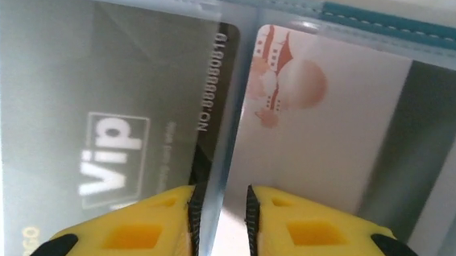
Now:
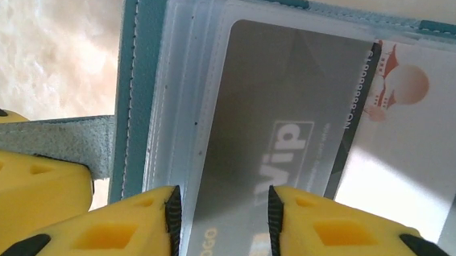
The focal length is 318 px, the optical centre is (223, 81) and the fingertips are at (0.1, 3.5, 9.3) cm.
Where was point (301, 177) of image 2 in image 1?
[145, 182]
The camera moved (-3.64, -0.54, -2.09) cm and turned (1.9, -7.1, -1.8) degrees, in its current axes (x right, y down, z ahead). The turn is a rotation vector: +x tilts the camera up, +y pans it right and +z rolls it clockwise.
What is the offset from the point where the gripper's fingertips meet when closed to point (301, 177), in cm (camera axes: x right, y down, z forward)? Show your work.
Match in image 1: (145, 182)
Lens distortion: small
Without the rotation = (145, 182) rotated by (-1.9, 7.1, 1.8) degrees = (182, 189)
Disparity in x = 182 - 301 = -119 px
Pixels from centre = 182 - 223 = -41 px
Depth = (focal length · move right - pixels from centre · move ahead) / disparity = (318 · (-3.64) - (-41) · (-2.09)) / (-119) = (-1157.52 - 85.69) / (-119) = -1243.21 / (-119) = 10.4 cm
Right of the camera = (x - centre x) · depth / focal length = (301 - 223) · 10.4 / 318 = 2.6 cm
Down from the camera = (y - centre y) · depth / focal length = (177 - 81) · 10.4 / 318 = 3.1 cm
From the fingertips = (right, down, depth) - fingertips = (2.6, 3.1, 10.4) - (0.1, 3.5, 9.3) = (2.5, -0.4, 1.1) cm
Between the fingers? maybe
